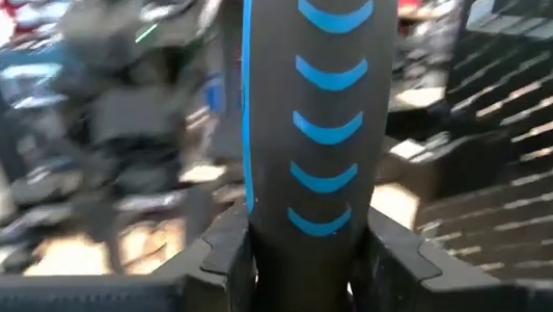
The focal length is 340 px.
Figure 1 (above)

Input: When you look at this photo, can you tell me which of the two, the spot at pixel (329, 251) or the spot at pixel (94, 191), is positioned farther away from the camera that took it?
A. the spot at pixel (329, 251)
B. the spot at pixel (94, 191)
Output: B
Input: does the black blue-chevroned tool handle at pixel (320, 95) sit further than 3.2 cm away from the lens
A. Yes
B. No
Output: A
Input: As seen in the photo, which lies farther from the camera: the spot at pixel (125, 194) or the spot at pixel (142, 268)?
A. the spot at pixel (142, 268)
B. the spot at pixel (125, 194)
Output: A
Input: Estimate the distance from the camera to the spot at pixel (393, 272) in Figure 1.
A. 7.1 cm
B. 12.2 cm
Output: A
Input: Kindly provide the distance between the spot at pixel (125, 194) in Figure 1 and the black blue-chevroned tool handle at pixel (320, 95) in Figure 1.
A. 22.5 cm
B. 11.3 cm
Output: A
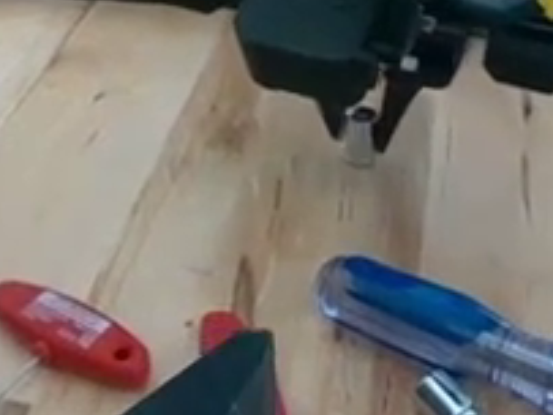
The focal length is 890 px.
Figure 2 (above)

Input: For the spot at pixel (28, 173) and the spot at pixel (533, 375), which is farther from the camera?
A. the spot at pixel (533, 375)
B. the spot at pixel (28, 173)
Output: B
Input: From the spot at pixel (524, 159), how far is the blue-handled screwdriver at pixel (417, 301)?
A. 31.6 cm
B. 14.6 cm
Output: B
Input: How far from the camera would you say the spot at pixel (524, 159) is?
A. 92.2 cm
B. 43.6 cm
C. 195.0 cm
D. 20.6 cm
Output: B
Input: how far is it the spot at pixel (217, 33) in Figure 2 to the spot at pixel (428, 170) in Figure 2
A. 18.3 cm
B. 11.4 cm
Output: A
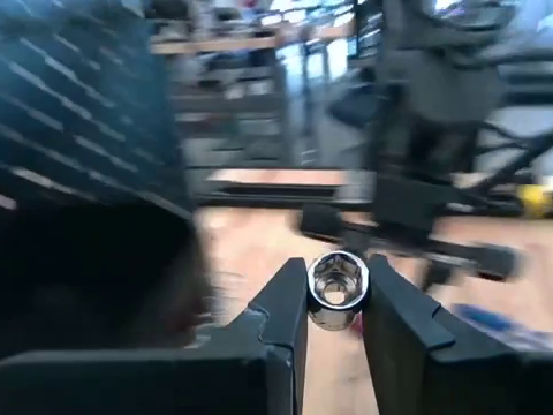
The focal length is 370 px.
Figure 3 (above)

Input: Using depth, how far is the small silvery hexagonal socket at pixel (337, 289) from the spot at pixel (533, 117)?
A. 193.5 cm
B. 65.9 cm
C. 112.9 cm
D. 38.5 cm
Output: C
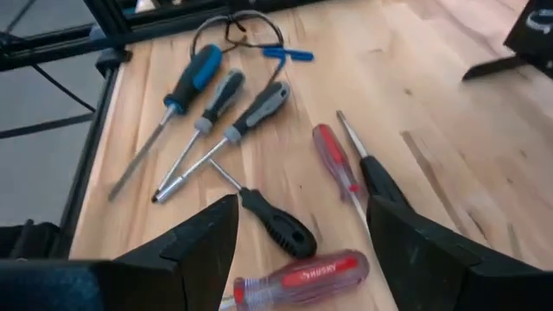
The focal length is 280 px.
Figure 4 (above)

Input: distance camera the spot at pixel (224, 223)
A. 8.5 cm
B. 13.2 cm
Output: A
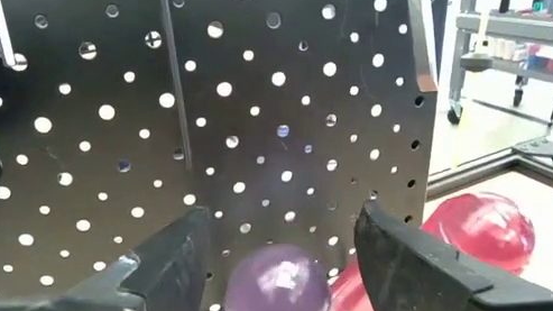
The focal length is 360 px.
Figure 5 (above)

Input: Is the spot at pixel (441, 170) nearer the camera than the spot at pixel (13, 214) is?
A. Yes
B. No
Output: B
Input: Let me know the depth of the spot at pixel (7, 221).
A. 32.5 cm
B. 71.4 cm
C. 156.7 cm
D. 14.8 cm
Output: D
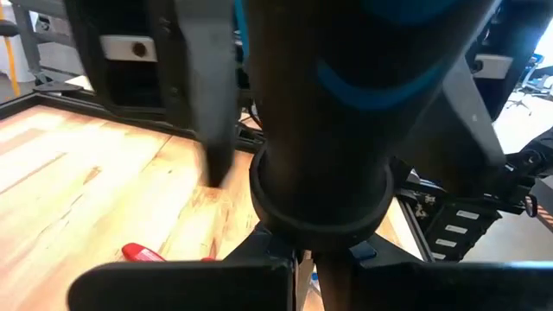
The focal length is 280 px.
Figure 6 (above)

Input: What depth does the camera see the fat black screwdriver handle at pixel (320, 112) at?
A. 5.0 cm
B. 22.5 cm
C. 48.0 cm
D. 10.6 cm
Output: A
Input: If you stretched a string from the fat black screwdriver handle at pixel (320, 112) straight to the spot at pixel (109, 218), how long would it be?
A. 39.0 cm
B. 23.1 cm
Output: A
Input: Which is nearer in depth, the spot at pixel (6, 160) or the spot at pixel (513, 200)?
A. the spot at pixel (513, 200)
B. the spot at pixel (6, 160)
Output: B
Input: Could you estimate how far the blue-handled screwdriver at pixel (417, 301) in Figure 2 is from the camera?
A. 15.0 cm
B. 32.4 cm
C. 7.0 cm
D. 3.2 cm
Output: B
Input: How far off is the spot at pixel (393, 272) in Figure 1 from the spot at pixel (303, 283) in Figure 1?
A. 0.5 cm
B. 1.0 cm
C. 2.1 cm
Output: C
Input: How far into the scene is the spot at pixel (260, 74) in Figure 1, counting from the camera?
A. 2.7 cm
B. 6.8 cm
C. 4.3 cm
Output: B
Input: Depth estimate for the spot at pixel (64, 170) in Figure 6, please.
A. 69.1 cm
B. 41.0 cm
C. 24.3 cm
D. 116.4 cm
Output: B
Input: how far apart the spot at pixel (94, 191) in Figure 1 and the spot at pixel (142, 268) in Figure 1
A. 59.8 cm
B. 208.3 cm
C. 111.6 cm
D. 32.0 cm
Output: D
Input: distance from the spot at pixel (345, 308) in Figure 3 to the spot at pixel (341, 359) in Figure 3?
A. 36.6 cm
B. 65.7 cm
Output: A
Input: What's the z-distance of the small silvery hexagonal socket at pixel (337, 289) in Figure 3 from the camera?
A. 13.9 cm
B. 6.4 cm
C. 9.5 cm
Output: C
